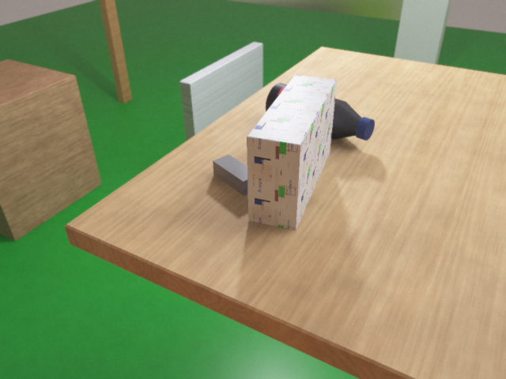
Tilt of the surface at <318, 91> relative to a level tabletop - 0°
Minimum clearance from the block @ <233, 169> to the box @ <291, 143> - 9 millimeters
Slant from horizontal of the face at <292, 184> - 90°
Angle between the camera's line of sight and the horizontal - 35°
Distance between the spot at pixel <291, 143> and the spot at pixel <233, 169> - 138 millimeters
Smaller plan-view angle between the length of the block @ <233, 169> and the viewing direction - 39°
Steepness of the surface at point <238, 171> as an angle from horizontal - 1°
